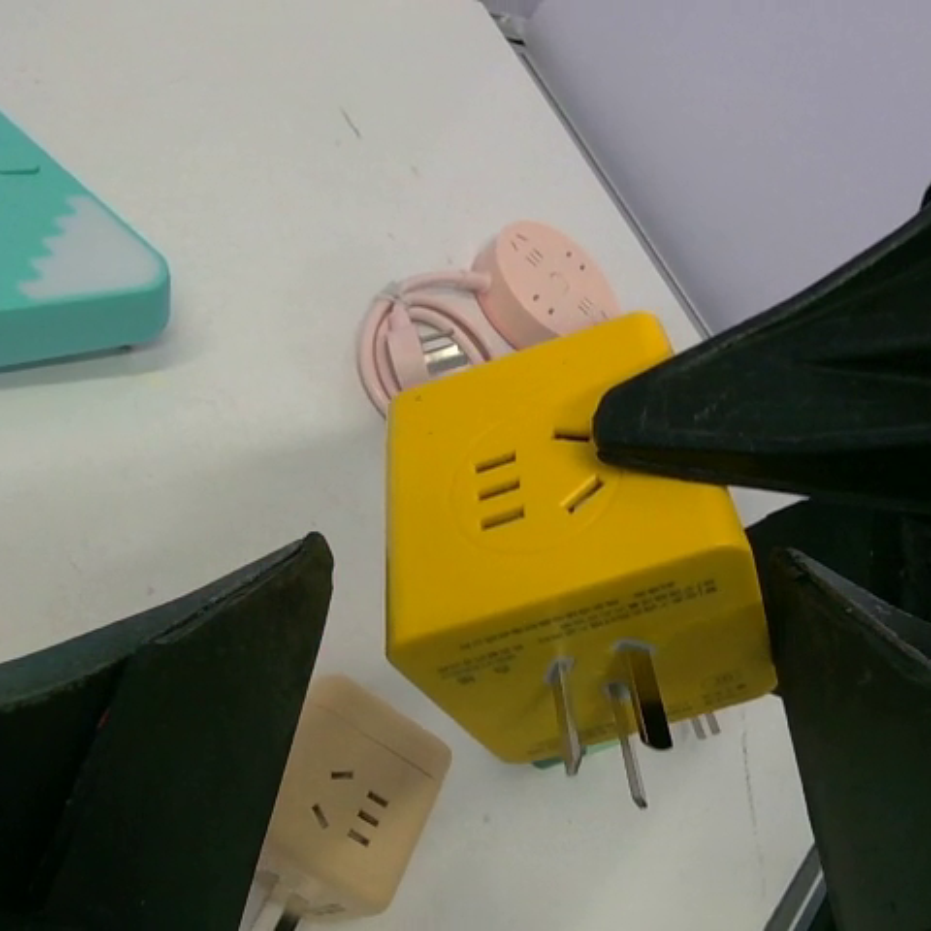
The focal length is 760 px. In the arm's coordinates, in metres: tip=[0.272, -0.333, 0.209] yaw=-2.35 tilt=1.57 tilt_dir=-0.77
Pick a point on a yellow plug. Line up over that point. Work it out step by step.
Yellow plug: pixel (567, 586)
Spot straight below the gripper: (545, 560)
Gap right in the picture ≈ -0.014 m (measured in the arm's xy plane; from this camera angle, the point appears right of the landing spot)
Gap up in the picture ≈ -0.023 m
Picture right, in the arm's axes = (cos(yaw), sin(yaw)) = (cos(-2.35), sin(-2.35)) = (-0.703, -0.711)
Picture up, in the arm's axes = (-sin(yaw), cos(yaw)) = (0.711, -0.703)
Move = gap right * picture right + gap up * picture up = -0.014 * (-0.703, -0.711) + (-0.023) * (0.711, -0.703) = (-0.007, 0.026) m
Target = tip + move = (0.272, -0.333) + (-0.007, 0.026) = (0.265, -0.307) m
Length of the move = sqrt((-0.007)^2 + 0.026^2) = 0.027 m
Lined up already (within 0.02 m)? 0.027 >= 0.02, so no
